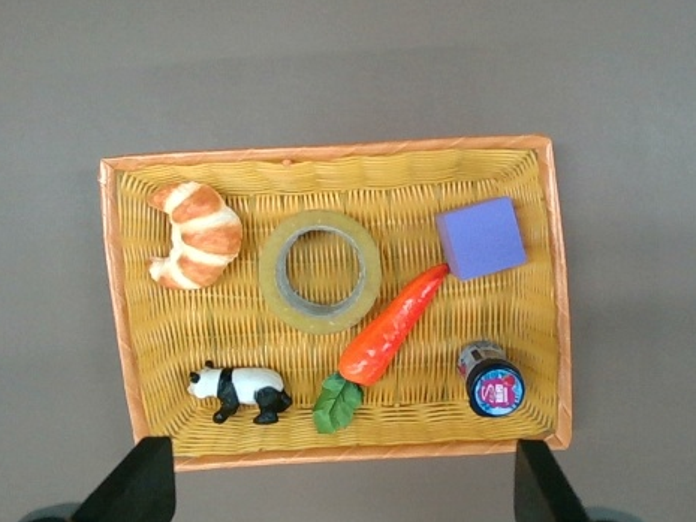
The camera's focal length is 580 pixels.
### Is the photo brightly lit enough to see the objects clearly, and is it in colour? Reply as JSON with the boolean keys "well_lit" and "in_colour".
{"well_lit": true, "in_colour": true}

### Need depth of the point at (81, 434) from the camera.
Approximately 23.6 inches

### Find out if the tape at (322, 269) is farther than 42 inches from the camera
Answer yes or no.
No

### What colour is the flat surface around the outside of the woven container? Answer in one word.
Grey

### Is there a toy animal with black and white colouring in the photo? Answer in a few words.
Yes, a toy panda.

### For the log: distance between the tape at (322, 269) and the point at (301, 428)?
Approximately 6.0 inches

